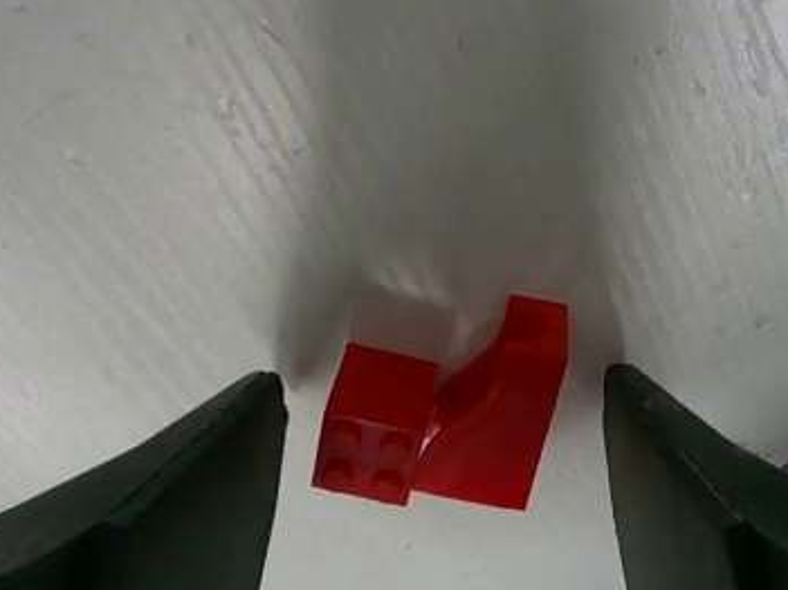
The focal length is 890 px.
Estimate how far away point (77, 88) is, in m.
0.132
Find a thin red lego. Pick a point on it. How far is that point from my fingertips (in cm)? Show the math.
Where the fingertips would meet: at (442, 388), depth: about 14.9 cm
Thin red lego: at (382, 395), depth: about 14.2 cm
Ahead = object depth - fingertip depth = 14.2 - 14.9 = -0.7 cm
Right of the fingertips: about -0.9 cm
Down from the fingertips: about 0.0 cm
Total distance = sqrt(ahead^2 + right^2 + down^2) = sqrt((-0.7)^2 + (-0.9)^2 + 0.0^2) = 1.1 cm
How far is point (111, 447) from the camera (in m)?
0.167
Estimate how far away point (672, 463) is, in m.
0.099
